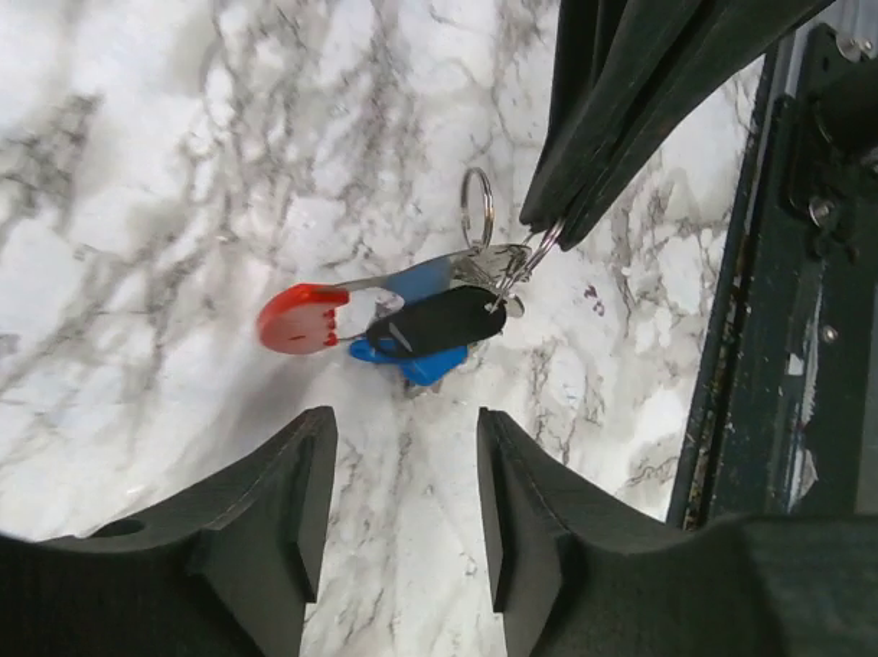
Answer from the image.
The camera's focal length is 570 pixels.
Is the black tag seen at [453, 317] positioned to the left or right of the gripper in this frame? right
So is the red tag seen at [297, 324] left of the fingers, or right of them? left
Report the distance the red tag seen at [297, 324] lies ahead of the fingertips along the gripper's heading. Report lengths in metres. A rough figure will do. roughly 0.05 m
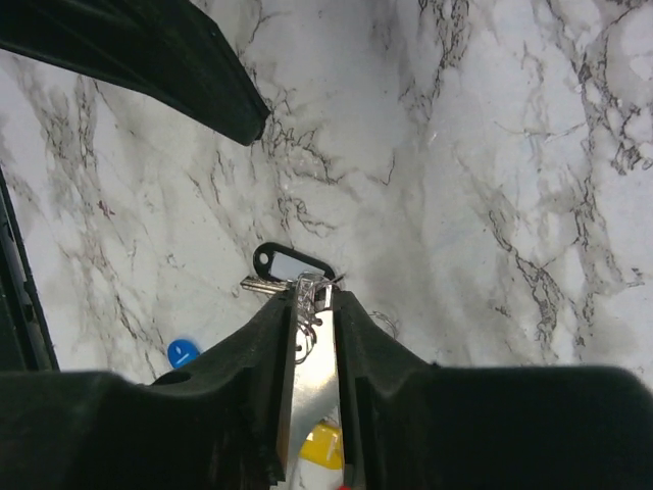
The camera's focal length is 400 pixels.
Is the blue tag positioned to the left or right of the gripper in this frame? left
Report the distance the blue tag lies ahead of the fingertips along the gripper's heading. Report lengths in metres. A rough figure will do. roughly 0.03 m
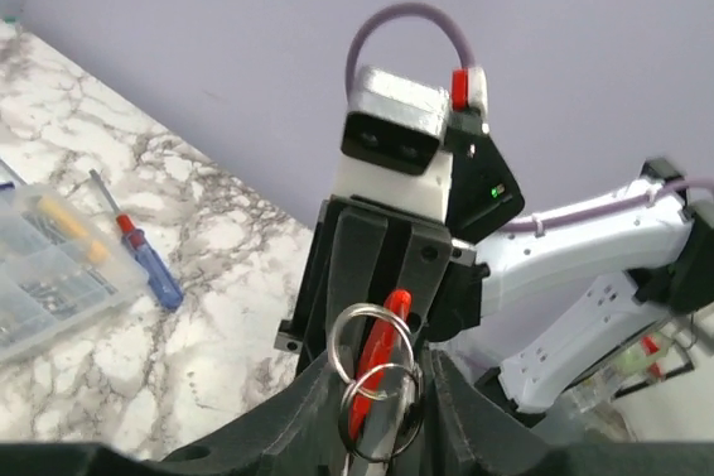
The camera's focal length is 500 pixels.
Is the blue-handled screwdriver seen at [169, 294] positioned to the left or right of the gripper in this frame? left
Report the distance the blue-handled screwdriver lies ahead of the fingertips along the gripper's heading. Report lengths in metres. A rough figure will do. roughly 0.25 m
